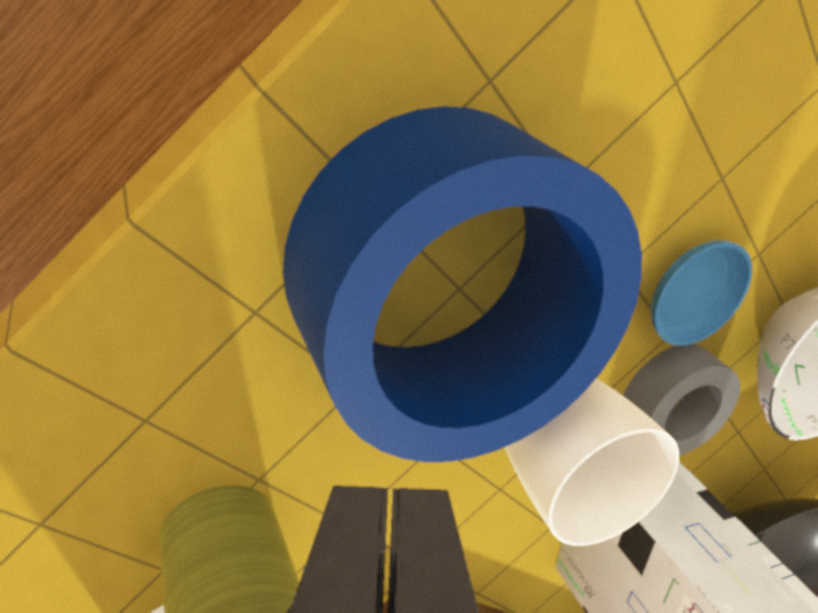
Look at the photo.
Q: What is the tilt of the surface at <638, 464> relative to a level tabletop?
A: about 86°
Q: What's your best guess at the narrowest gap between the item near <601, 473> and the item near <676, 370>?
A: about 0.8 inches
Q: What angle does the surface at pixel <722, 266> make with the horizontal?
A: about 2°
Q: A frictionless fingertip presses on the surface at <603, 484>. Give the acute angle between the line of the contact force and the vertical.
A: about 85°
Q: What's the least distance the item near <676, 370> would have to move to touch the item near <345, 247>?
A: about 3.2 inches
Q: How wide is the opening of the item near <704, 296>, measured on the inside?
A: about 1.8 inches
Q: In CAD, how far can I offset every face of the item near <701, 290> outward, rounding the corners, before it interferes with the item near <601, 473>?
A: about 1.3 inches
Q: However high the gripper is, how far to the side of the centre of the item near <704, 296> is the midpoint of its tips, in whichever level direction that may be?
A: about 7.8 inches
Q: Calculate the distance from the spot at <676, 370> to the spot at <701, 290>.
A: about 1.5 inches
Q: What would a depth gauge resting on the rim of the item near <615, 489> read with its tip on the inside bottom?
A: about 2.0 inches
